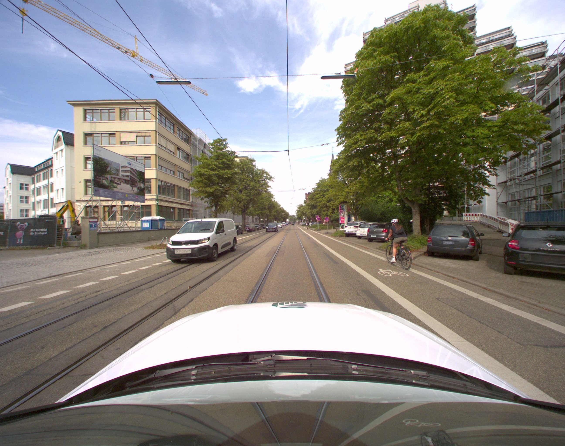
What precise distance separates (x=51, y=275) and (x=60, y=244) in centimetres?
1039

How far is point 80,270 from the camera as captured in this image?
7789 millimetres

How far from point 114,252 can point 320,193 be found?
36.4m

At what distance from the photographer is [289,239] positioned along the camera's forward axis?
20059mm

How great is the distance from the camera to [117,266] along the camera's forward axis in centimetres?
832

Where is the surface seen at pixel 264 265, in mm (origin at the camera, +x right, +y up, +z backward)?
(-792, -1529, -7457)

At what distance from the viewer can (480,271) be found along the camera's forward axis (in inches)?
253

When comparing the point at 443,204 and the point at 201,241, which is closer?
the point at 201,241

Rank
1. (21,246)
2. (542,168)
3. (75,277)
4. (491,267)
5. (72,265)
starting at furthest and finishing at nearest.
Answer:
(542,168) → (21,246) → (72,265) → (491,267) → (75,277)

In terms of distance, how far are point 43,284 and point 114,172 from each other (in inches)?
520

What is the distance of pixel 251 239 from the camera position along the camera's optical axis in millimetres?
19929

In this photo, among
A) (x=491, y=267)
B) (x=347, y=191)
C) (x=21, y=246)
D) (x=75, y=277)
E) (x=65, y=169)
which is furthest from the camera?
(x=65, y=169)

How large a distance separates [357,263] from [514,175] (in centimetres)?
2551

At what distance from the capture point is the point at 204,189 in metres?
21.7

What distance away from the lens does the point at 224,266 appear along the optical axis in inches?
289

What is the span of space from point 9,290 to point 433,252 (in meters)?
14.1

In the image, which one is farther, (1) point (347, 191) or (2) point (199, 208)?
(2) point (199, 208)

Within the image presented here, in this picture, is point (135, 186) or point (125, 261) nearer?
point (125, 261)

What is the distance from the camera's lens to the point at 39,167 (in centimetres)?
6281

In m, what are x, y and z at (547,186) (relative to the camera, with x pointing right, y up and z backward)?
(22.36, 2.95, -18.11)

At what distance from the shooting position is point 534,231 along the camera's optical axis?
6281mm

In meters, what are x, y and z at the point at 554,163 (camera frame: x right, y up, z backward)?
(18.72, 4.03, -14.76)

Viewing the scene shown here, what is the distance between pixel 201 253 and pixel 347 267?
5.78 m
